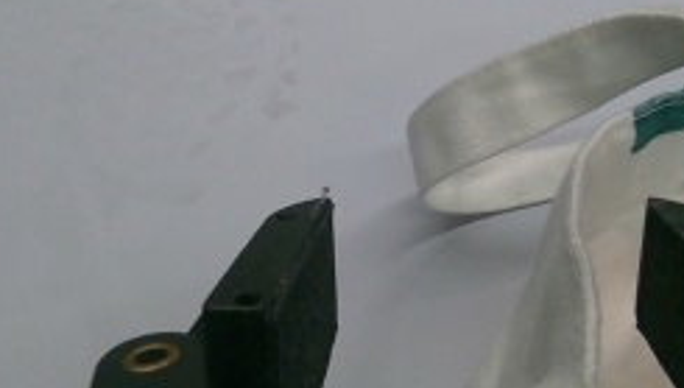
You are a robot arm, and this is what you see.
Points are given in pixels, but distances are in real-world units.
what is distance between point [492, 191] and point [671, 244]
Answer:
About 11cm.
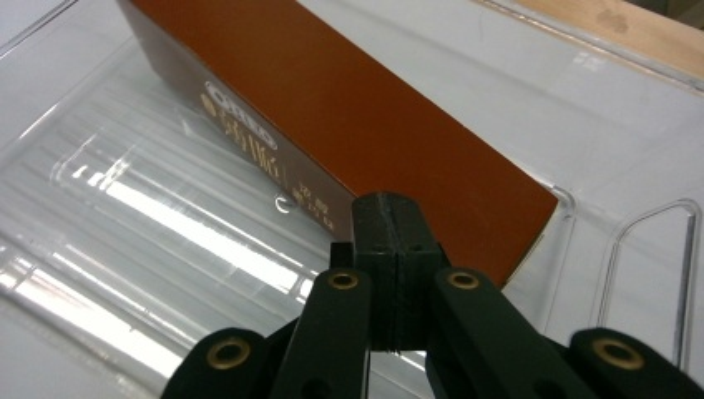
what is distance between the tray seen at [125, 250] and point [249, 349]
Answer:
About 13cm.
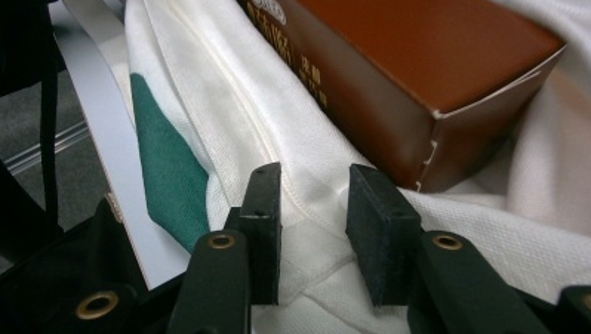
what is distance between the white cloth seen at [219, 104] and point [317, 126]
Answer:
About 5cm.
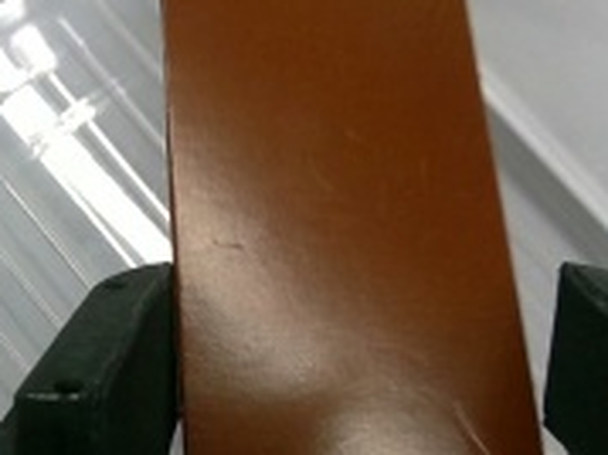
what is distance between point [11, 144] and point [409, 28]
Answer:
About 10cm.
